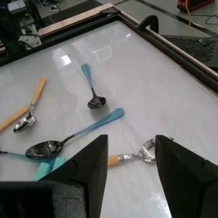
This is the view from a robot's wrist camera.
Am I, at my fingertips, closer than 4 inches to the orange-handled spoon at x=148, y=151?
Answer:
no
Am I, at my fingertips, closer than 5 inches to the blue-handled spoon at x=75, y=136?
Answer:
no
